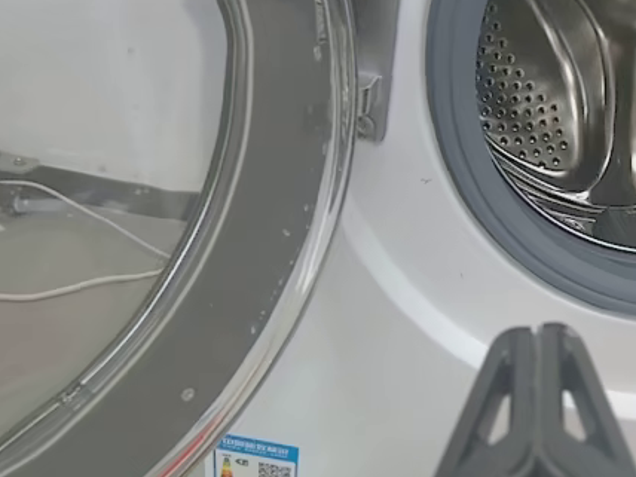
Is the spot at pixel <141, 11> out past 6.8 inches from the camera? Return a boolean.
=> true
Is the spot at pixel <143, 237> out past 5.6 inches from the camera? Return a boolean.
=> true
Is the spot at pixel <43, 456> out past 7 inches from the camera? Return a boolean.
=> true
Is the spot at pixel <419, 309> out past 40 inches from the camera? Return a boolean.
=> false
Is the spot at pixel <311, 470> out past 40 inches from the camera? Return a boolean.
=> false
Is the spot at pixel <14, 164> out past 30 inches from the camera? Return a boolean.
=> false
